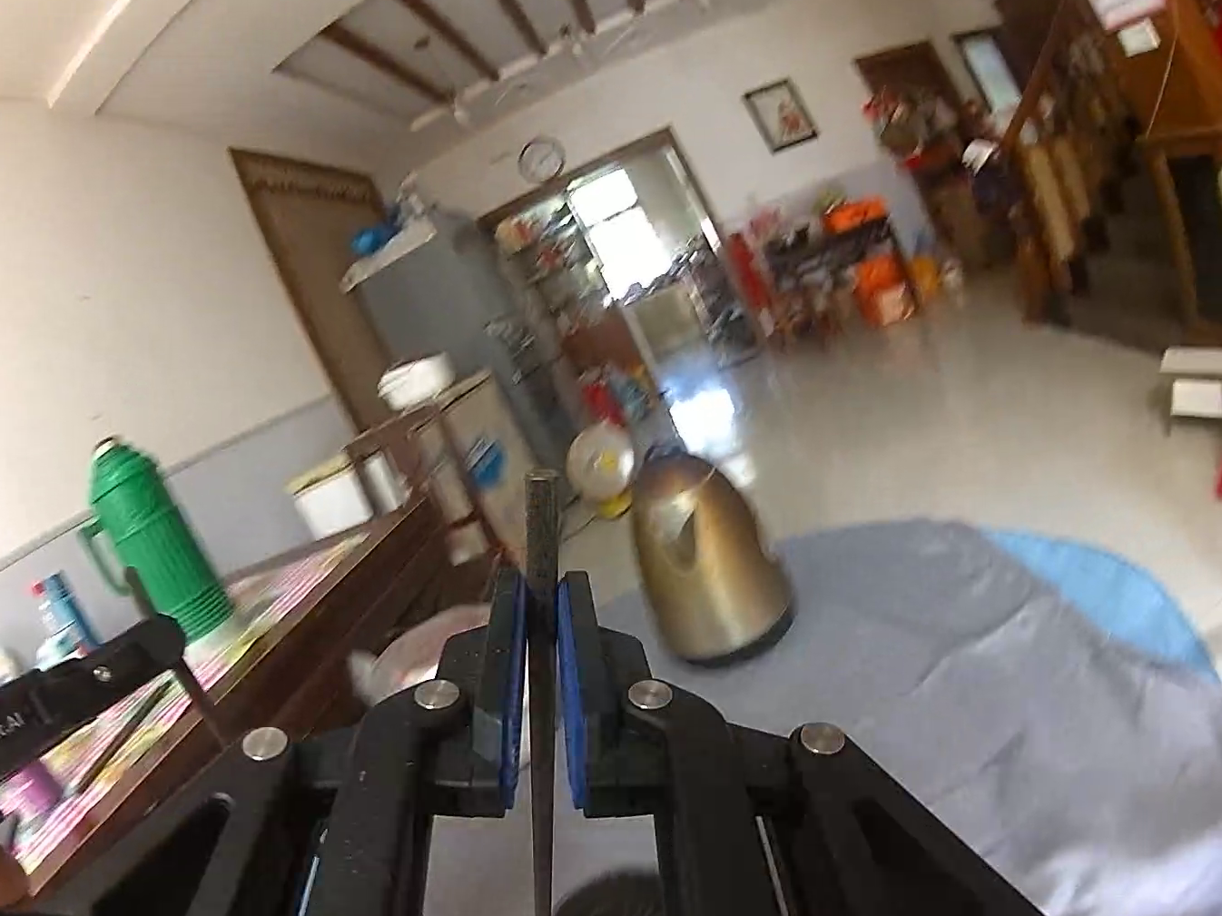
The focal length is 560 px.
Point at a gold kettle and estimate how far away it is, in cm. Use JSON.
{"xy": [709, 561], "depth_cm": 51.5}
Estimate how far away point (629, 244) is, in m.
4.56
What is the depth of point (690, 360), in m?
4.78
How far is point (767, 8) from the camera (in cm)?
336.6
